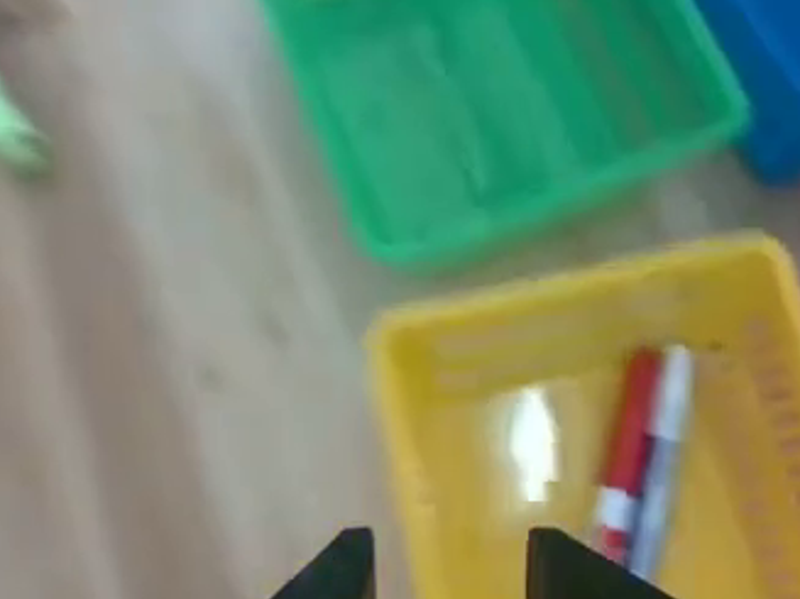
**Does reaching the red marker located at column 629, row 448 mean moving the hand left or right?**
right

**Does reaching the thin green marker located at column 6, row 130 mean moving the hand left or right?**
left

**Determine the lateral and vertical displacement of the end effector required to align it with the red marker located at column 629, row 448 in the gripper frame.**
right 67 millimetres, down 38 millimetres

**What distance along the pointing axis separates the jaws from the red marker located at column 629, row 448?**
about 128 millimetres

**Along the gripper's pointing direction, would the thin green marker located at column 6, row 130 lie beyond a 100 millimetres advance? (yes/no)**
yes

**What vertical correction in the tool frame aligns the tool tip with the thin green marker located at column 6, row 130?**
up 53 millimetres

